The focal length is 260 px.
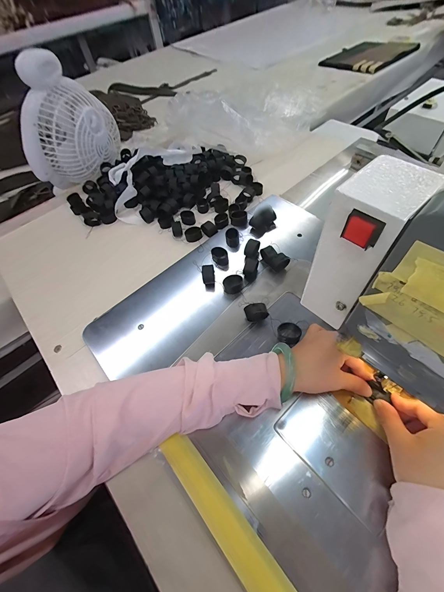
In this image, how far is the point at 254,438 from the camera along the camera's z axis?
0.301 meters

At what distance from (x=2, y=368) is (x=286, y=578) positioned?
2.343 ft

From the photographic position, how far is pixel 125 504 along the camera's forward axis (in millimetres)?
282

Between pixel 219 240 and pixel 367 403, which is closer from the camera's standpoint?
pixel 367 403

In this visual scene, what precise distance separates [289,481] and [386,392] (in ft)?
0.493

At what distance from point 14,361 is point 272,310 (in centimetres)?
65.1

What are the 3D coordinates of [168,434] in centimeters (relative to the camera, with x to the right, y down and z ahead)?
(-5.9, 15.4, 28.3)

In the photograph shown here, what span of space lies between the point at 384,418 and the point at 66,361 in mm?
431

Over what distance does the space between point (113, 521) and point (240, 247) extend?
472 mm

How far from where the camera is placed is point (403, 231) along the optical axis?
0.447 feet

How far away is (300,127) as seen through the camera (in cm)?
65.3

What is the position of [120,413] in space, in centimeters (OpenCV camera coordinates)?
(-10.2, 11.9, 25.9)

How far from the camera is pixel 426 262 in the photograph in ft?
0.438

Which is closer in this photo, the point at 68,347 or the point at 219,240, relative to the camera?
the point at 68,347

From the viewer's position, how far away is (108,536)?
0.343 meters

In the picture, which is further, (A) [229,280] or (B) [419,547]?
(A) [229,280]

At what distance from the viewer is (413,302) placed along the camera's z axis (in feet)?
0.492

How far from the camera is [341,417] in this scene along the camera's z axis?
0.300 m

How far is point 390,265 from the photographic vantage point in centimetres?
14.8

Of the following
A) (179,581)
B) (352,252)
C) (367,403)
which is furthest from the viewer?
(367,403)

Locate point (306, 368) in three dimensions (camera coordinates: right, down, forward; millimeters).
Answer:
(93, 80, 280)

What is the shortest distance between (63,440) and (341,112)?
51.64 inches

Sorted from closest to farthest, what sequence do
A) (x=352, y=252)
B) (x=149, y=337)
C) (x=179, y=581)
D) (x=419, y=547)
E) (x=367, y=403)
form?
(x=352, y=252) → (x=419, y=547) → (x=179, y=581) → (x=367, y=403) → (x=149, y=337)
